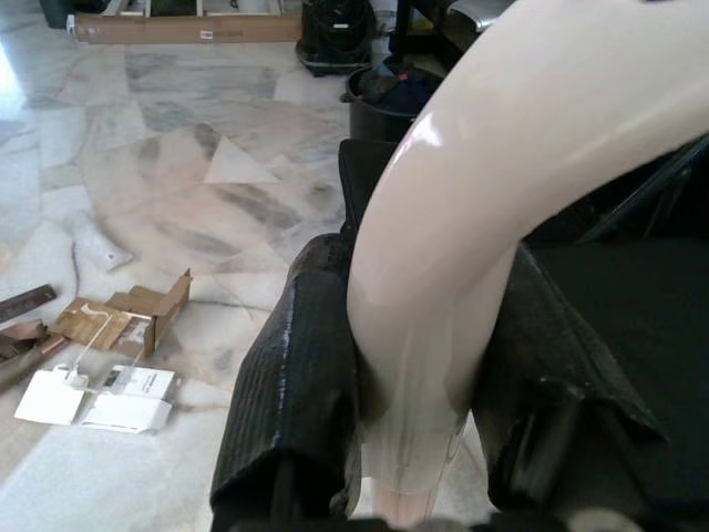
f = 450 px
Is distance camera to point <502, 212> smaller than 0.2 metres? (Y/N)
Y.
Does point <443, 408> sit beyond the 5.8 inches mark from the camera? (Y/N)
N.
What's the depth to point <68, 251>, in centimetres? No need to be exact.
Somewhere near 106 centimetres.
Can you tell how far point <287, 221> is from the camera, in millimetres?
Estimated at 1188 millimetres.
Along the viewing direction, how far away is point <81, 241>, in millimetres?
Approximately 1088 millimetres.
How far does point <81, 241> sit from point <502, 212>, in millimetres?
Estimated: 1214 millimetres.
